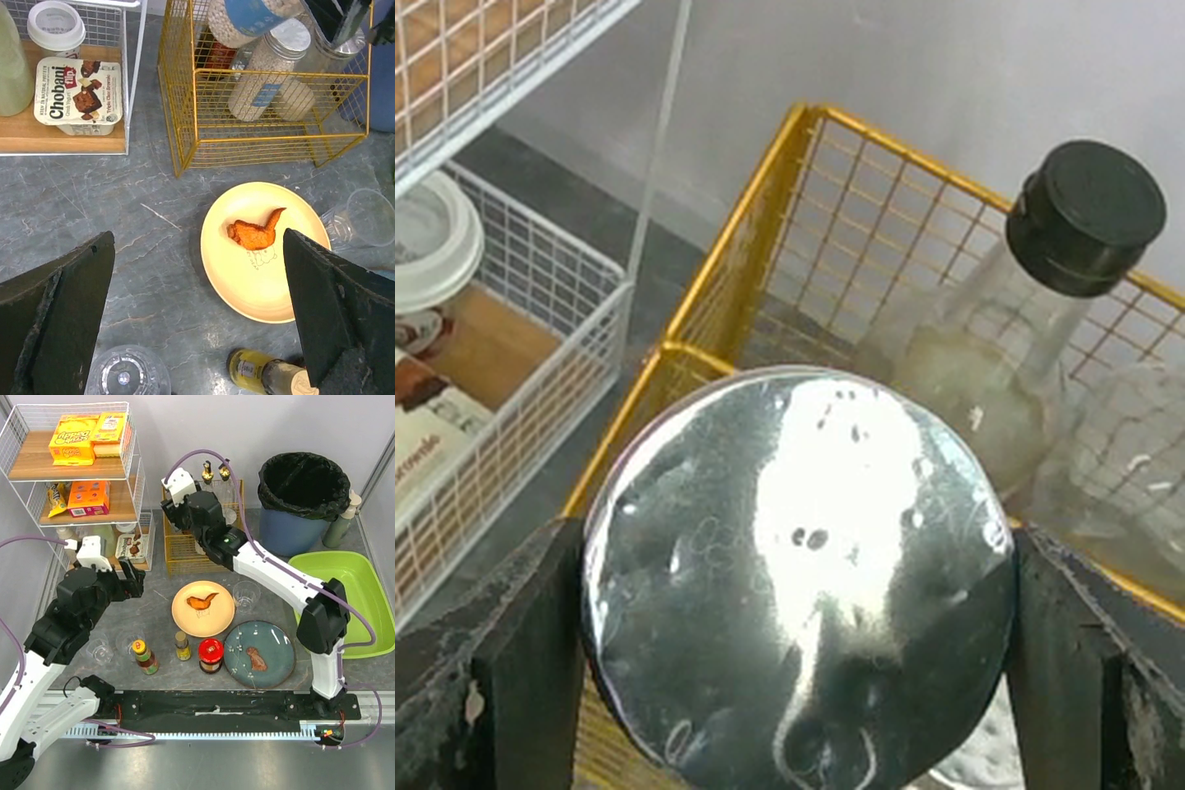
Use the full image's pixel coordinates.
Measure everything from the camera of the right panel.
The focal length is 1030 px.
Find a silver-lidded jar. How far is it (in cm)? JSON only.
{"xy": [798, 554], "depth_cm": 12.7}
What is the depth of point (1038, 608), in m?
0.127
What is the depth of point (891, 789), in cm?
12.7
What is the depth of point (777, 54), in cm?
48.9
